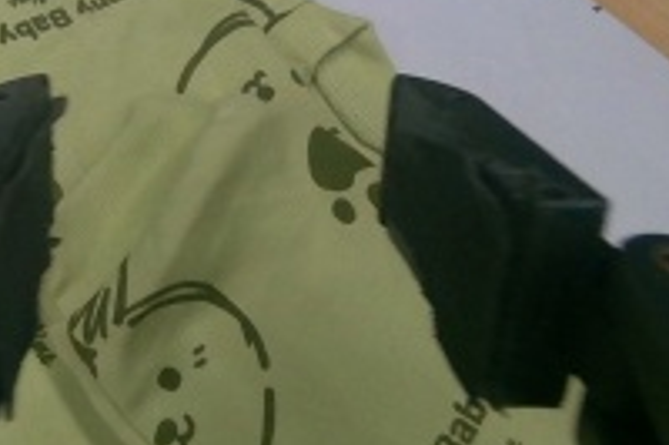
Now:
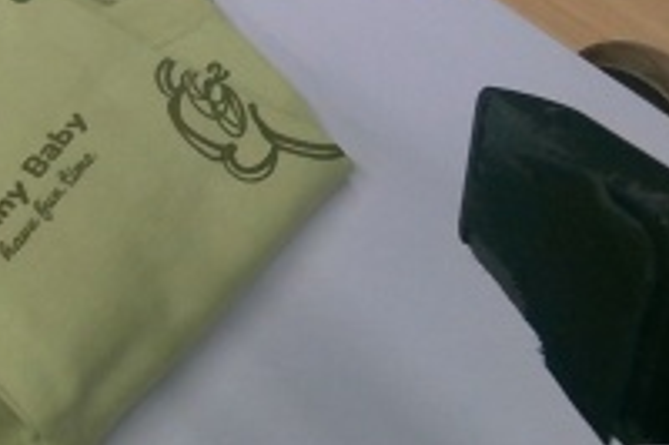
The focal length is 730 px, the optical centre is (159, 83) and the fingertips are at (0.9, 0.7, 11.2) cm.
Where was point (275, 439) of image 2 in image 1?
out of view
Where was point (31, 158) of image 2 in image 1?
[442, 438]
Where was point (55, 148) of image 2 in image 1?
[467, 427]
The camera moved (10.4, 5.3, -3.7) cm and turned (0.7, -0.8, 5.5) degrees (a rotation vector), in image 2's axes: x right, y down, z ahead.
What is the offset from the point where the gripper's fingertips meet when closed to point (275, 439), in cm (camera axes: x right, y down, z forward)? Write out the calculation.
Match in image 1: out of view, so can't triangulate
Estimated depth ≈ 17.1 cm
Right of the camera = (x − centre x) × depth ÷ focal length = (275 − 159) × 17.1 ÷ 730 = 2.7 cm
Down from the camera = (y − centre y) × depth ÷ focal length = (439 − 83) × 17.1 ÷ 730 = 8.3 cm
Offset = (right, down, depth) − fingertips = (2.7, 8.3, 17.1) − (0.9, 0.7, 11.2) = (1.8, 7.6, 5.9) cm
Is that point where the fingertips would close? no
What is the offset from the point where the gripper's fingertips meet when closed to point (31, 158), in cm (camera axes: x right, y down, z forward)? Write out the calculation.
Match in image 1: (442, 438)
Lens distortion: small
Without the rotation = (442, 438) rotated by (-0.7, 0.8, -5.5) degrees = (489, 422)
Disparity in x = 489 − 31 = 458 px
Pixels from centre = 489 − 159 = 330 px
Depth = (focal length × move right − pixels from centre × move ahead) ÷ disparity = (730 × 10.4 − 330 × (-3.7)) ÷ 458 = (7592 − (-1221)) ÷ 458 = 8813 ÷ 458 = 19.2 cm
Right of the camera = (x − centre x) × depth ÷ focal length = (31 − 159) × 19.2 ÷ 730 = -3.4 cm
Down from the camera = (y − centre y) × depth ÷ focal length = (158 − 83) × 19.2 ÷ 730 = 2.0 cm
Offset = (right, down, depth) − fingertips = (-3.4, 2.0, 19.2) − (0.9, 0.7, 11.2) = (-4.3, 1.3, 8.0) cm
Is that point where the fingertips would close? no
